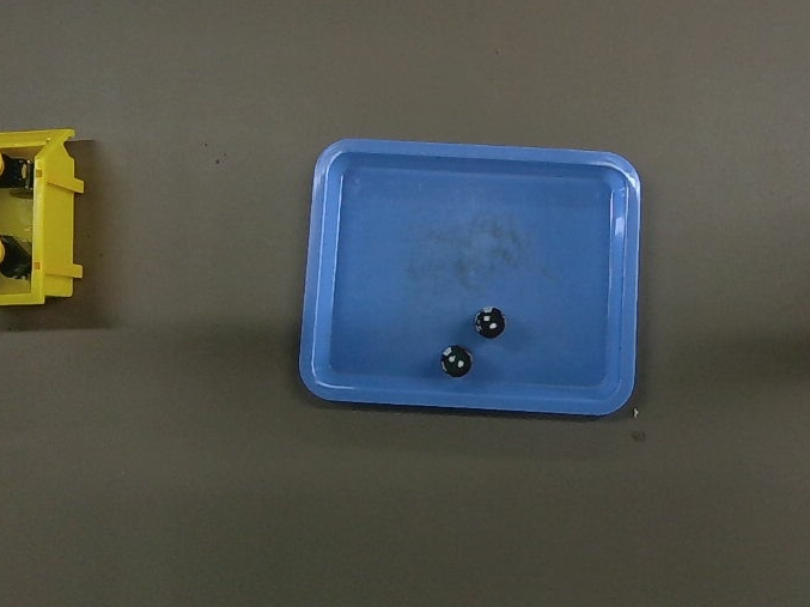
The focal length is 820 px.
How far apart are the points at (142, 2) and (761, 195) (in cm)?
69.3
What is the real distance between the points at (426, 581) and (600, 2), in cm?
62.6
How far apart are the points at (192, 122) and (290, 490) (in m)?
0.397
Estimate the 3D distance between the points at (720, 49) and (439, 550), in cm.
59.6
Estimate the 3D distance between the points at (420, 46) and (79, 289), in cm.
43.5
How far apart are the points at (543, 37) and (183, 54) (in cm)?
38.7
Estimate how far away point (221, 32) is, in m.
0.882
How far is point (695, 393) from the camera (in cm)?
84.0
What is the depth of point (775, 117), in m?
0.875
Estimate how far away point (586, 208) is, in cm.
85.6
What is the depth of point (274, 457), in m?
0.837
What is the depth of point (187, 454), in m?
0.833
